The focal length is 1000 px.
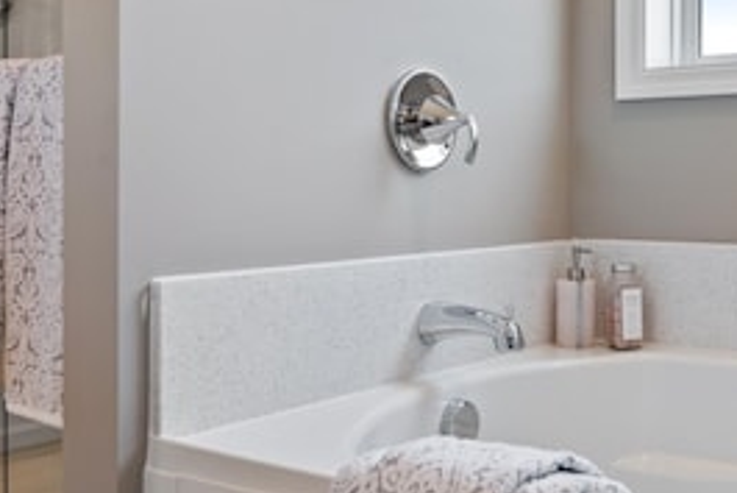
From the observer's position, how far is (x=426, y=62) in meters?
1.77

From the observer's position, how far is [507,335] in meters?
1.62

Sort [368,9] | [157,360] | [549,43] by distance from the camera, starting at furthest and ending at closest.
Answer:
1. [549,43]
2. [368,9]
3. [157,360]

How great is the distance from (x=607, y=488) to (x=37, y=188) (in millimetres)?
1205

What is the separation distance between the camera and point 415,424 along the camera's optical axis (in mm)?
1583

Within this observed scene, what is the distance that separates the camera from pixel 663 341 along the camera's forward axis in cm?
199

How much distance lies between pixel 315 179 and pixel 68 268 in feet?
1.23

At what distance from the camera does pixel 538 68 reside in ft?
6.73

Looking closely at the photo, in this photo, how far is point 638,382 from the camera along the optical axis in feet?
6.02

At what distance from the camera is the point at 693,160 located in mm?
1958

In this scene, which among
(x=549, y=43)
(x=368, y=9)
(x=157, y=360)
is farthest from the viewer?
(x=549, y=43)

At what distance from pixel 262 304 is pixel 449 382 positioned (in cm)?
36

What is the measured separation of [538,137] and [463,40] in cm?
31

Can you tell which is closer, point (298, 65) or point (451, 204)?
point (298, 65)

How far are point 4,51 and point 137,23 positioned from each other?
4.20 ft

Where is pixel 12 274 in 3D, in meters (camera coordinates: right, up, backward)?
(-0.60, -0.04, -1.87)

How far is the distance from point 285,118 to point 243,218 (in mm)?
168

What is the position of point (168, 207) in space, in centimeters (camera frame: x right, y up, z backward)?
(-26, 5, -140)

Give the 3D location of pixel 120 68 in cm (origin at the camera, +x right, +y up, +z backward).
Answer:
(-31, 23, -133)

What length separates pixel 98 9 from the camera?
1.36m

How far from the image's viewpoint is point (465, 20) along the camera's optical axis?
1.86m

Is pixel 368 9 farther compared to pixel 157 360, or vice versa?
pixel 368 9

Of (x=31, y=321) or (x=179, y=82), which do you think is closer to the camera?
(x=179, y=82)
